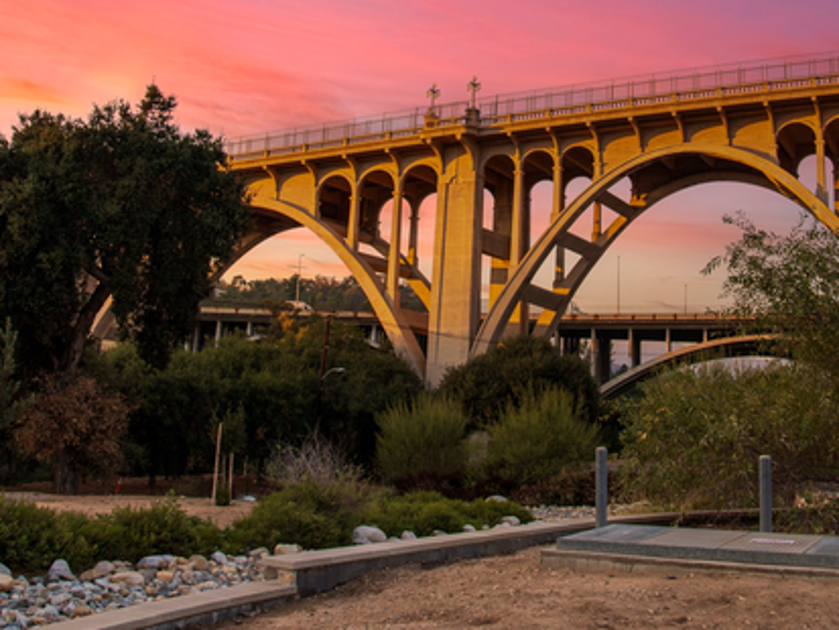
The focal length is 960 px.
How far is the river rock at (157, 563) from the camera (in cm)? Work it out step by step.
Edges: (137, 563), (176, 562)
Physical size ≈ 37.5 cm
Size in pixels = sqrt((176 - 137)^2 + (563 - 562)^2) = 39 px
Distance from the camera = focal length * physical size / size in pixels = 960 * 37.5 / 39 = 923.1 cm
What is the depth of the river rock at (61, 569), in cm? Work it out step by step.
Edges: (47, 575), (74, 575)
Physical size ≈ 24.0 cm
Size in pixels = 74 - 47 = 27 px
Distance from the camera = focal length * physical size / size in pixels = 960 * 24.0 / 27 = 853.3 cm
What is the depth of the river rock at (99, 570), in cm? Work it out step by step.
Edges: (80, 580), (113, 563)
Physical size ≈ 33.4 cm
Size in pixels = sqrt((113 - 80)^2 + (580 - 563)^2) = 37 px
Distance from the camera = focal length * physical size / size in pixels = 960 * 33.4 / 37 = 866.6 cm
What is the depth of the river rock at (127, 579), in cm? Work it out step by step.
Edges: (110, 578), (144, 578)
Physical size ≈ 30.1 cm
Size in pixels = 144 - 110 = 34 px
Distance from the camera = focal length * physical size / size in pixels = 960 * 30.1 / 34 = 849.9 cm
